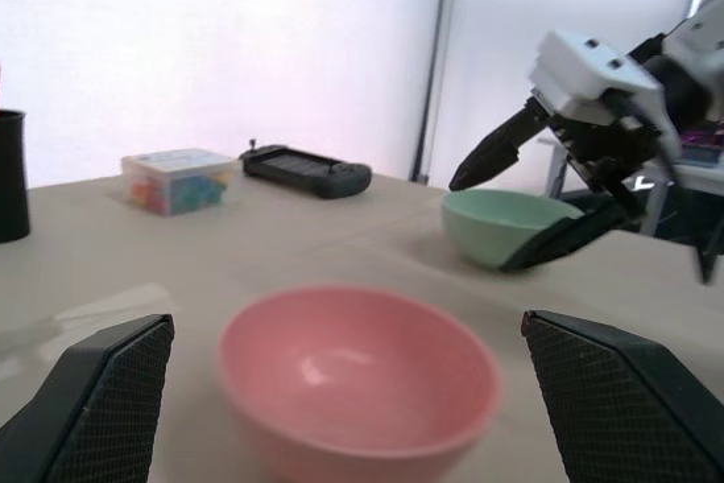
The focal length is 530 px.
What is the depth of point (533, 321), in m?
0.101
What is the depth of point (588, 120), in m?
0.282
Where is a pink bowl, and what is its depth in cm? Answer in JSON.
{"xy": [362, 391], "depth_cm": 30.5}
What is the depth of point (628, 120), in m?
0.261
